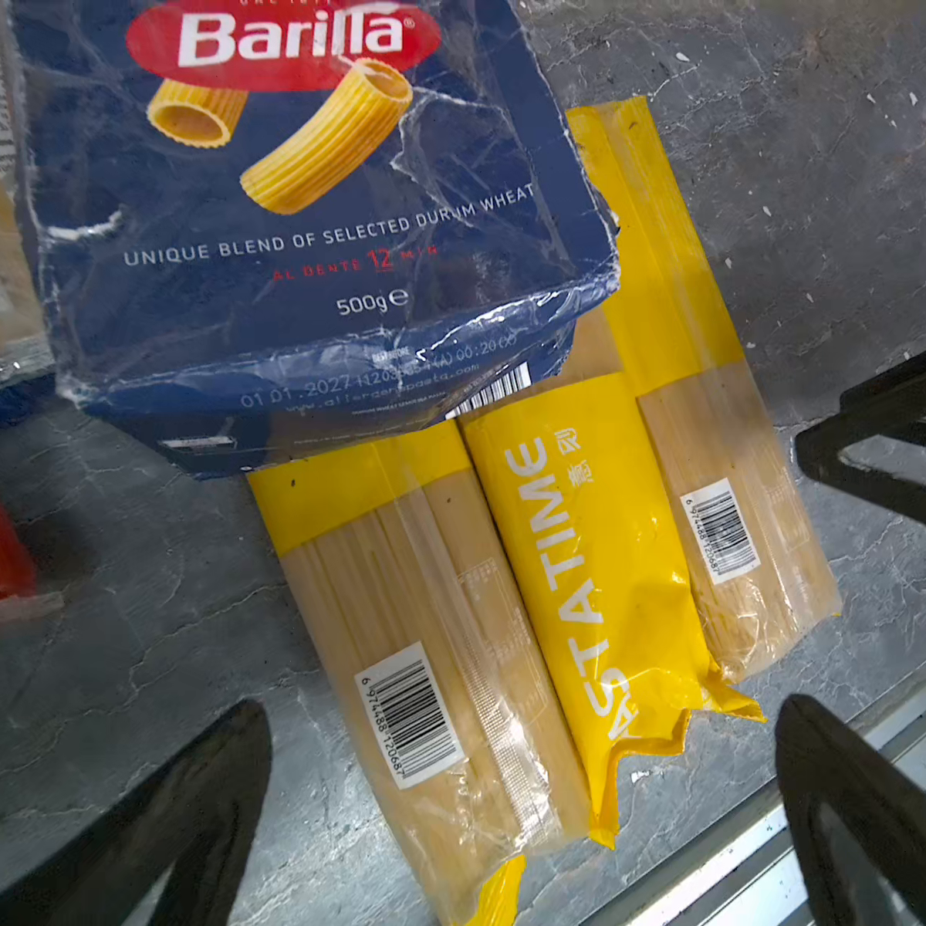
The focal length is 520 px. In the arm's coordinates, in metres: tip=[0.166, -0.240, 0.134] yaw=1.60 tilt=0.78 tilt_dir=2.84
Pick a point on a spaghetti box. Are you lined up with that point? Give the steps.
Spaghetti box: at (317, 236)
Spot straight below the gripper: (437, 669)
Gap right in the image ≈ -0.046 m
Gap up in the image ≈ 0.111 m
Image right, in the arm's axes = (cos(yaw), sin(yaw)) = (cos(1.60), sin(1.60)) = (-0.029, 1.000)
Image up, in the arm's axes = (-sin(yaw), cos(yaw)) = (-1.000, -0.029)
Move = gap right × image right + gap up × image up = -0.046 × (-0.029, 1.000) + 0.111 × (-1.000, -0.029) = (-0.110, -0.049) m
New position = tip + move = (0.166, -0.240) + (-0.110, -0.049) = (0.056, -0.289) m
Length of the move = √((-0.110)² + (-0.049)²) = 0.120 m
Lined up (within 0.02 m)? 0.120 ≥ 0.02, so no
